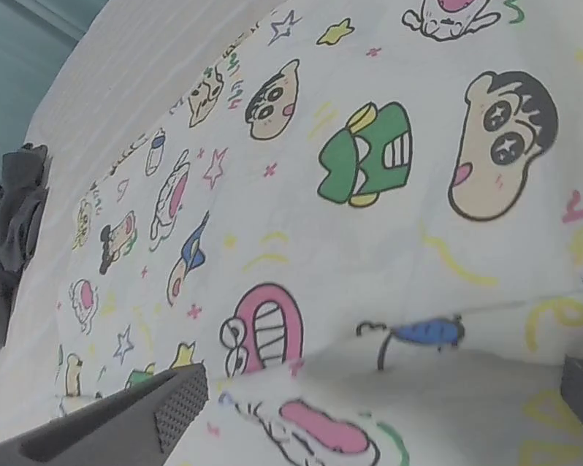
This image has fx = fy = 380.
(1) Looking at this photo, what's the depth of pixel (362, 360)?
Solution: Roughly 11.6cm.
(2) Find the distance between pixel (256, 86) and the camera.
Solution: 22.7cm from the camera.
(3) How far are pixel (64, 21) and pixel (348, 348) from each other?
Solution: It's about 178.7cm.
